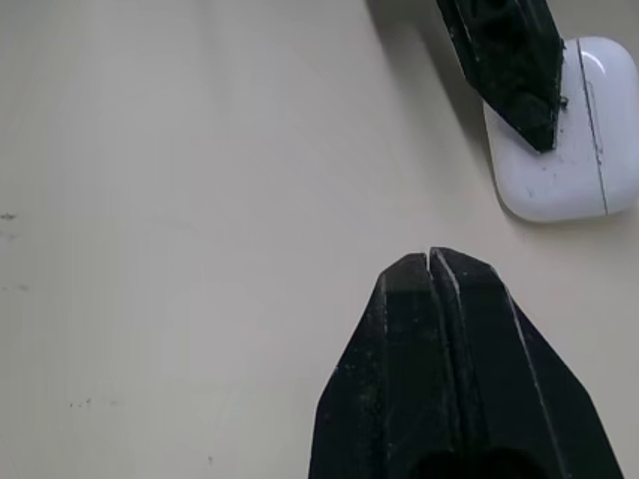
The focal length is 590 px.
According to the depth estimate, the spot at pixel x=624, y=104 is 15.9 cm from the camera.
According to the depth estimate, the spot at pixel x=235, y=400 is 16.4 cm from the camera.
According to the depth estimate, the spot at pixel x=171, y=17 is 21.2 cm from the camera.
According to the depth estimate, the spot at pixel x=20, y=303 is 17.6 cm from the camera.
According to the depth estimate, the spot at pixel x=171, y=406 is 16.5 cm from the camera.
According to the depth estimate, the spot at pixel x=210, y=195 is 18.7 cm from the camera.
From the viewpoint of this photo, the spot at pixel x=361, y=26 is 20.7 cm away.
